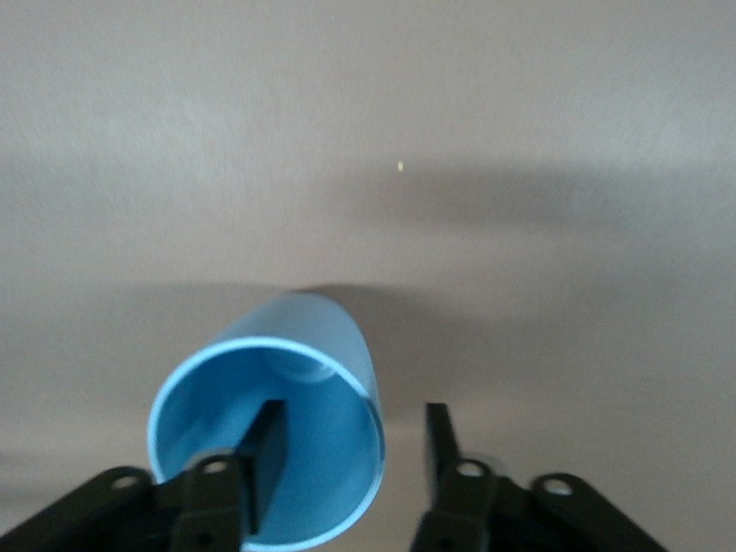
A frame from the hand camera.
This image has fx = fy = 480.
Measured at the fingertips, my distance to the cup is 0.04 metres.
